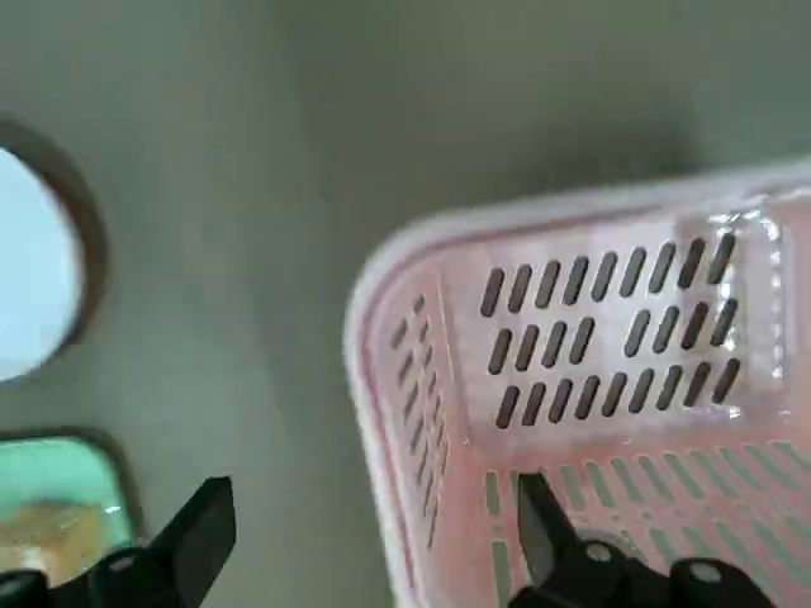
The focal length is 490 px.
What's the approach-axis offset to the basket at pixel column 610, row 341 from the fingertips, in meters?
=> around 0.175 meters
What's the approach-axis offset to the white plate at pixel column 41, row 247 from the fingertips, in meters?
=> around 0.201 meters
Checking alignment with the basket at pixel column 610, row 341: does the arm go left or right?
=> right
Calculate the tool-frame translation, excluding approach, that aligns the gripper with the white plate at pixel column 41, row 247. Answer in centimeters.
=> 25.4 centimeters left, 7.4 centimeters up
